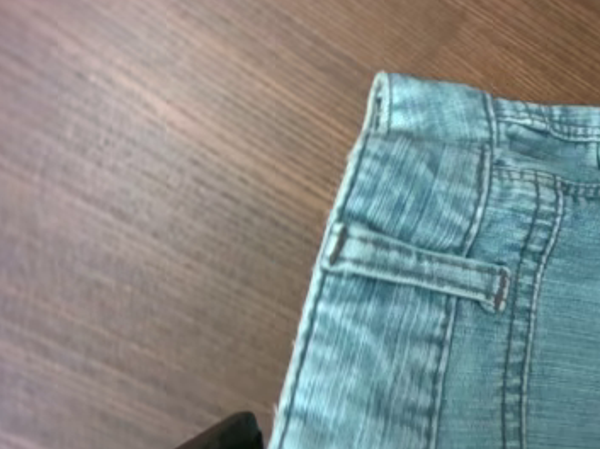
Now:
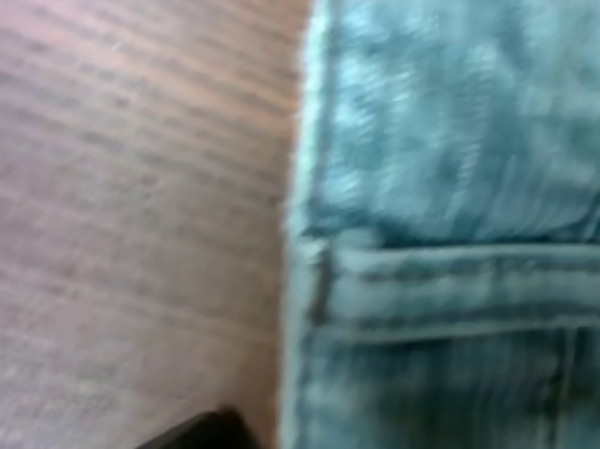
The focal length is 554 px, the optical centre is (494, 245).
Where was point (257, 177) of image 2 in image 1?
[302, 227]
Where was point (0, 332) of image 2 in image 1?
[156, 283]
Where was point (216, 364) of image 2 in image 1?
[257, 322]
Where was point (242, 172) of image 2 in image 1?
[295, 224]
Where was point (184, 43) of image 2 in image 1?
[281, 158]
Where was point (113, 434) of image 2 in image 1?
[194, 349]
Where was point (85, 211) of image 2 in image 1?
[213, 230]
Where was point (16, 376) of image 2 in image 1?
[156, 307]
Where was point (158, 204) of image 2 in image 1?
[250, 233]
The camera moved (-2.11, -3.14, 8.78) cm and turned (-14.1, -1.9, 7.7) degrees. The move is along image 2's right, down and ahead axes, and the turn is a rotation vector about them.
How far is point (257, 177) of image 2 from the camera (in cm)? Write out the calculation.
In image 1: (302, 227)
Lens distortion: small
Corrected for the turn = (302, 227) rotated by (14.1, 1.9, -7.7) degrees = (306, 114)
Disparity in y = 114 - 177 = -63 px
Pixels from centre = 114 - 245 = -131 px
Depth = (focal length · move down - pixels from centre · move ahead) / disparity = (554 · (-3.14) - (-131) · 8.78) / (-63) = (-1739.56 - (-1150.18)) / (-63) = -589.38 / (-63) = 9.4 cm
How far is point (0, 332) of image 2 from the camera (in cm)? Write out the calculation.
In image 1: (156, 283)
Lens distortion: too large to triangulate
Estimated depth ≈ 8.9 cm
